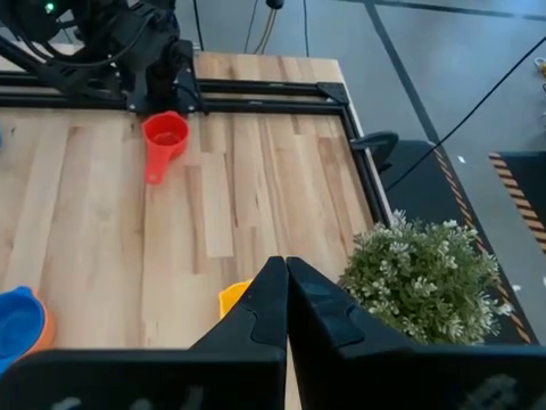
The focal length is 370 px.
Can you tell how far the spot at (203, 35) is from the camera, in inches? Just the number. 88.6
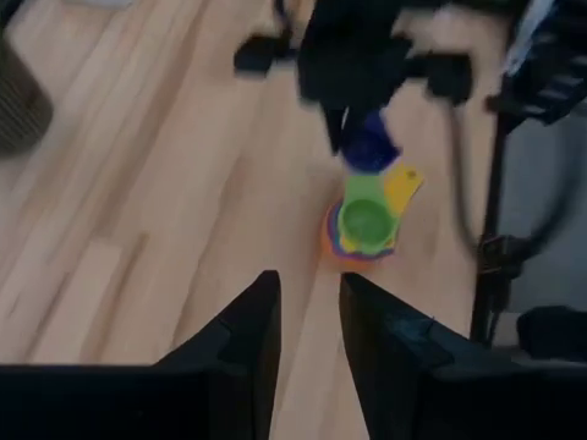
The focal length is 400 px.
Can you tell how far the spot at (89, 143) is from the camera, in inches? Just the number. 20.0
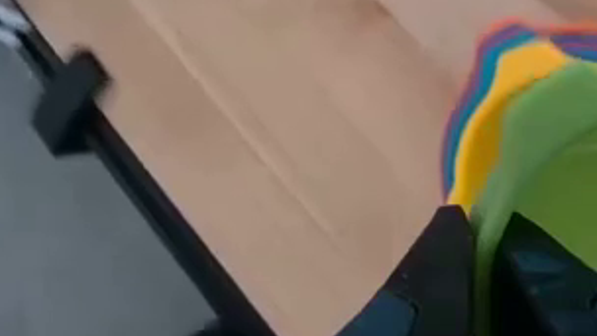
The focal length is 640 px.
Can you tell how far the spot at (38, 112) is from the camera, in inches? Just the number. 15.2
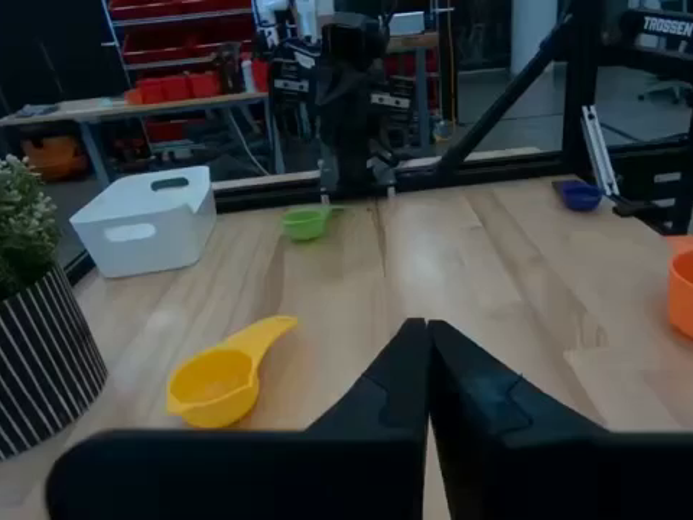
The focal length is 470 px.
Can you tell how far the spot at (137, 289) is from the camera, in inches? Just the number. 23.1
